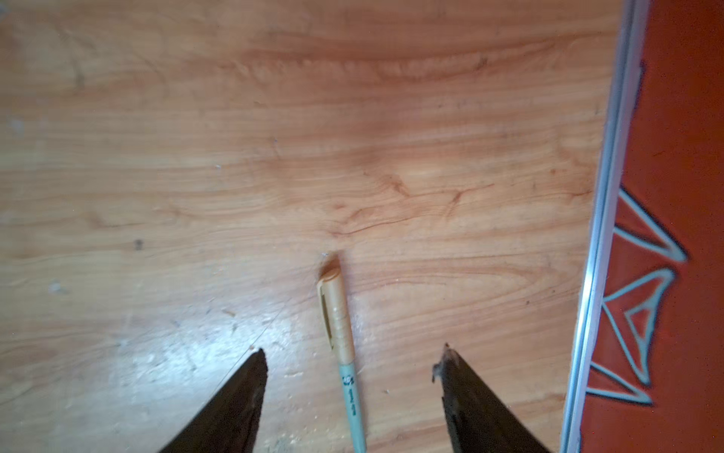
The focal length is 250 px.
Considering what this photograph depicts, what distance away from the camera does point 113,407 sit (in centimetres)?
15.6

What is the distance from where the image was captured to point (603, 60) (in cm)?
15.3

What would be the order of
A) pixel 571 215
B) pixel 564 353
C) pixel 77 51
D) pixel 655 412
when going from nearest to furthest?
pixel 77 51 → pixel 571 215 → pixel 564 353 → pixel 655 412

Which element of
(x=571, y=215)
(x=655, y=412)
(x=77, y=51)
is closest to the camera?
(x=77, y=51)

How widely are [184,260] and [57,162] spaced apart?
0.070 m

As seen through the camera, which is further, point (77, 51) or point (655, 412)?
point (655, 412)

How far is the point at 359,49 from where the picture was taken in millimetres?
131

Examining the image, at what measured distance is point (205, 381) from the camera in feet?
0.527

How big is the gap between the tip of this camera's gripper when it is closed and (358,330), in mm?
77

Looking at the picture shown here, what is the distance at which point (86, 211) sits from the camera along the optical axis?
12.9 centimetres

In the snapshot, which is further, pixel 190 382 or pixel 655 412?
pixel 655 412

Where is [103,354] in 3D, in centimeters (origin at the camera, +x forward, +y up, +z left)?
(14.7, -7.4, 14.5)

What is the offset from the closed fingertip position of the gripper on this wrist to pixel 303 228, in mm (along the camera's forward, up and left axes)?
(54, 45, 28)

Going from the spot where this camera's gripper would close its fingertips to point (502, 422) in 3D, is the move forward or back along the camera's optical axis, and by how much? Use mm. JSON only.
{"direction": "back", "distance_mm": 32}

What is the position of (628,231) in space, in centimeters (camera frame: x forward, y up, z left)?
(23.1, -1.1, -25.1)

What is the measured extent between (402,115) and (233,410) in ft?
0.459

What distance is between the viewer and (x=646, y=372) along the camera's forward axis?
23.3 cm

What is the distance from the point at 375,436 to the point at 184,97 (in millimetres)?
243

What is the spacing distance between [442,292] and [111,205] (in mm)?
197

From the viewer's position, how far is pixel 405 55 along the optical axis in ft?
0.443

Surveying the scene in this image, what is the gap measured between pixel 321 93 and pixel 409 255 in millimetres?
103

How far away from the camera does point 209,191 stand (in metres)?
0.136

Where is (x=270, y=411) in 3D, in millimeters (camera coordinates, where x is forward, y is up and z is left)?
(173, -123, 57)

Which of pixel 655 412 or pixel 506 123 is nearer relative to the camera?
pixel 506 123

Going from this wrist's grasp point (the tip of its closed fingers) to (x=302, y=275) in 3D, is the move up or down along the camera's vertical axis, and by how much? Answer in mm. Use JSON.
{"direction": "up", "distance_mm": 18}

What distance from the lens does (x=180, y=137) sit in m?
0.128

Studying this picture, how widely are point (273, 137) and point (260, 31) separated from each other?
0.046 m
